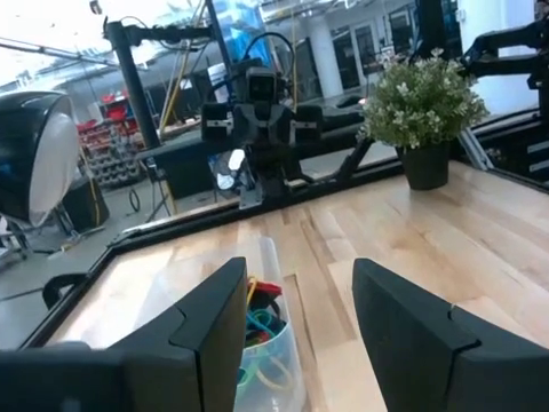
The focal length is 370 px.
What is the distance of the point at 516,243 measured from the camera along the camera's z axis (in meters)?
0.339

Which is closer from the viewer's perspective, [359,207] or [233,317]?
[233,317]

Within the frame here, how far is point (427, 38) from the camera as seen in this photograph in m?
0.598

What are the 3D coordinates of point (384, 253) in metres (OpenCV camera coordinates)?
(0.112, 0.048, 0.377)

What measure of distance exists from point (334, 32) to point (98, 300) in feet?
9.828

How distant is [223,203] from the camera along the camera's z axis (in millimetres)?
625

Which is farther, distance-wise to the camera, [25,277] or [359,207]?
[25,277]

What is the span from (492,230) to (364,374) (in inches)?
8.18

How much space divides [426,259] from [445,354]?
1.036 ft

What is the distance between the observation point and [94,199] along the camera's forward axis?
126.68 inches

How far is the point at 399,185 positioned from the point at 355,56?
2.832 m

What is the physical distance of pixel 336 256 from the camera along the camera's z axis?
39.5cm

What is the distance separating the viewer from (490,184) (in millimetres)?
443

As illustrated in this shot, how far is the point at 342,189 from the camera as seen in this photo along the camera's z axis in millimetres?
567

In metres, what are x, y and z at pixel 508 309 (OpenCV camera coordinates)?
(0.174, 0.077, 0.277)

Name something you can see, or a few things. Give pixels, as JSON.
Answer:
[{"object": "rubber bands", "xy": [263, 315]}]

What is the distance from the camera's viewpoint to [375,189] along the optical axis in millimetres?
517

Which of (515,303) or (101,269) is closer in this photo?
(515,303)
